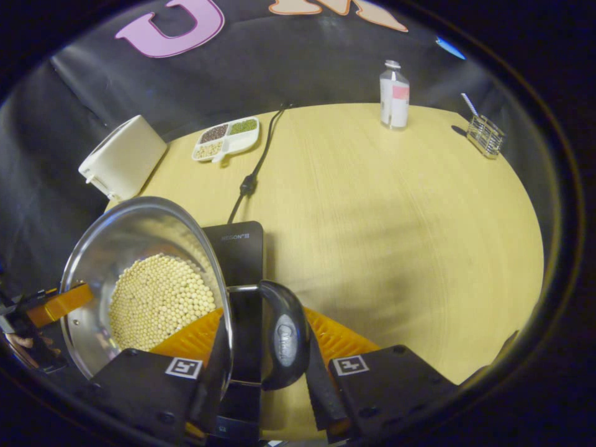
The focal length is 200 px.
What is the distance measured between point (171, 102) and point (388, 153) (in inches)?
22.68

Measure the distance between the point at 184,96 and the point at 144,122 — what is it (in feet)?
0.465

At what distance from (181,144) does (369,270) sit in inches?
21.96

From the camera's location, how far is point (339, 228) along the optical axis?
25.6cm

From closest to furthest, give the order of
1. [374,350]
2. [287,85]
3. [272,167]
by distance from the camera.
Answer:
[374,350] → [272,167] → [287,85]

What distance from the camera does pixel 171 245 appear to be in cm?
17.3

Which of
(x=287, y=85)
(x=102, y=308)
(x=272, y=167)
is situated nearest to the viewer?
(x=102, y=308)

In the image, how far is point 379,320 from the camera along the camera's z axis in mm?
185

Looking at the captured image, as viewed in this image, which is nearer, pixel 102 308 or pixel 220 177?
pixel 102 308

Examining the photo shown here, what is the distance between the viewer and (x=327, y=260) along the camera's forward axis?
0.769 feet

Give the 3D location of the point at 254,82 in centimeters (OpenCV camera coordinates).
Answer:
(-8.7, -41.8, 38.6)

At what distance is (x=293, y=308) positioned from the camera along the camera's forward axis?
0.351 feet

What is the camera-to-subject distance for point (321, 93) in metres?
0.432

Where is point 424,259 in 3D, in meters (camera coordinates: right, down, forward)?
(0.166, 0.049, 0.214)

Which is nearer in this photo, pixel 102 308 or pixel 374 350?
pixel 374 350

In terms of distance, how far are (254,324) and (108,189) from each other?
443 millimetres

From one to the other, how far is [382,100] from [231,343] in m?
0.484

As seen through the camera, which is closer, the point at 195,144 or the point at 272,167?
the point at 272,167

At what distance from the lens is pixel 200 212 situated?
11.65 inches

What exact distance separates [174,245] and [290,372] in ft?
0.556

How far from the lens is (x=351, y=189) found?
0.942ft

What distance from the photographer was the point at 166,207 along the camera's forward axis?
143 millimetres

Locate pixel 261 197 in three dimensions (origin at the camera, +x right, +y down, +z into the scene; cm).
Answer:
(-5.6, -4.5, 30.0)
